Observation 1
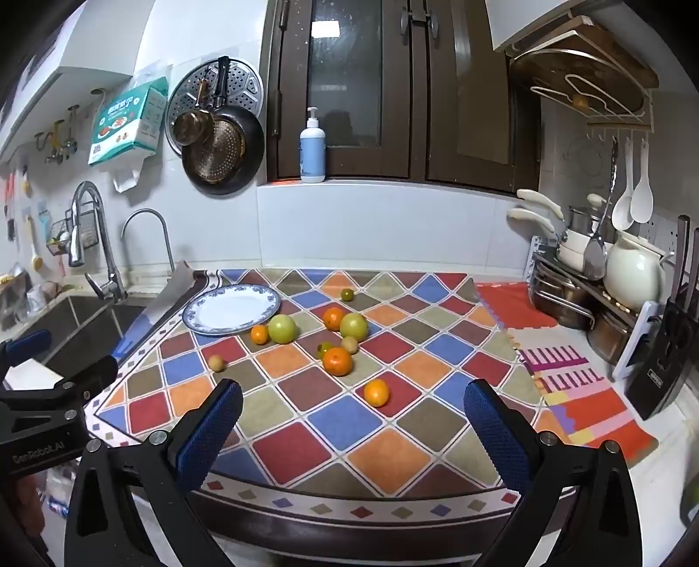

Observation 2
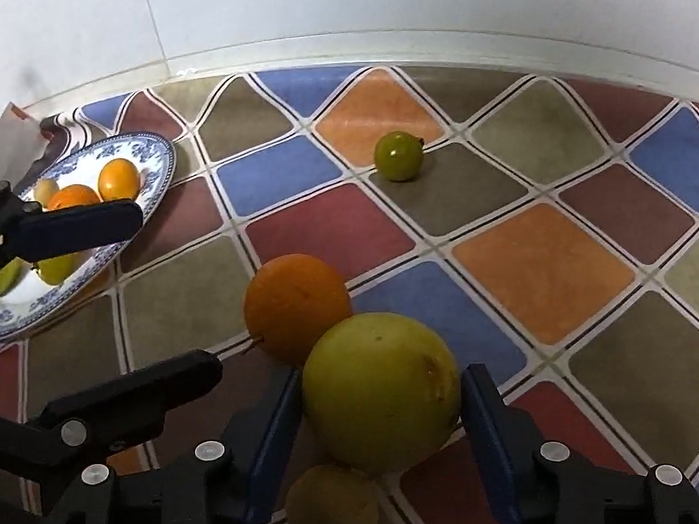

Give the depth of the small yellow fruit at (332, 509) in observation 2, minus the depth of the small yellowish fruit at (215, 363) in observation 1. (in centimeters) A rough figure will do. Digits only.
-26
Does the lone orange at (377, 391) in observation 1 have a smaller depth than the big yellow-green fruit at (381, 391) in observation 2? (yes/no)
No.
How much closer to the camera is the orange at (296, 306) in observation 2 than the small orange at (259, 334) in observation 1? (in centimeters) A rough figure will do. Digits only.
30
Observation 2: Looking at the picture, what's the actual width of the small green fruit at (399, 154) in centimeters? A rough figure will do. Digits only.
3
